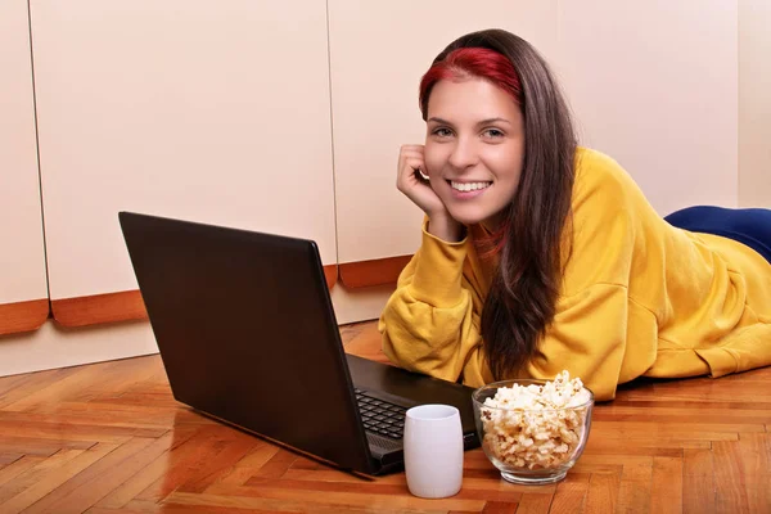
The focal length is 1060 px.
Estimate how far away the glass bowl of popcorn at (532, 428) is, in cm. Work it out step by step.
Edges: (473, 404), (593, 404)
True size ≈ 16.6 cm
Size in the image = 593 − 473 = 120 px
Depth = focal length × true size / size in the image = 1060 × 16.6 / 120 = 146.6 cm
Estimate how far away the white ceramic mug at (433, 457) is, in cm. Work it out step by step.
Edges: (433, 404), (433, 499)
True size ≈ 12.9 cm
Size in the image = 499 − 404 = 95 px
Depth = focal length × true size / size in the image = 1060 × 12.9 / 95 = 143.9 cm
